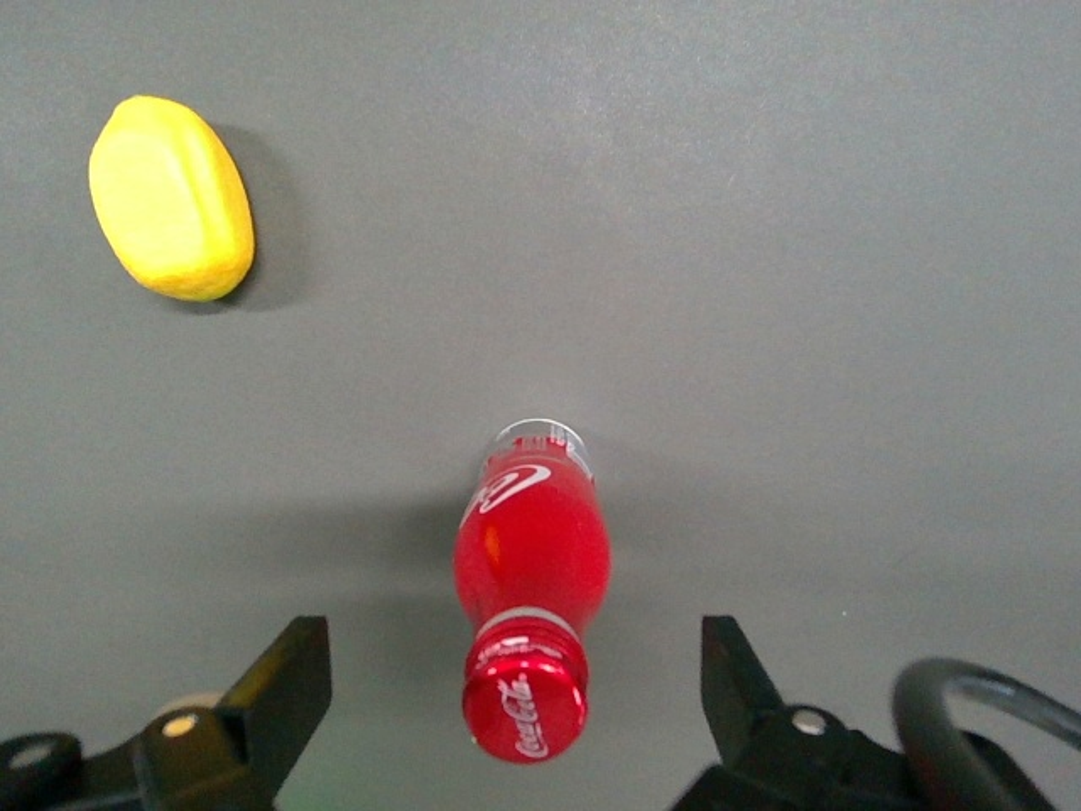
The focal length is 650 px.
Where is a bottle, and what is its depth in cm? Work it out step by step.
Position in the image: (531, 553)
Endpoints: (458, 591), (603, 591)
Size in pixels = 603 - 458 = 145 px
Real size: about 4.2 cm
Distance from the camera = focal length * real size / size in pixels = 650 * 4.2 / 145 = 18.8 cm
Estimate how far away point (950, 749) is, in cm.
8.8
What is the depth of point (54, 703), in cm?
33.2
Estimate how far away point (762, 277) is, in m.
0.299
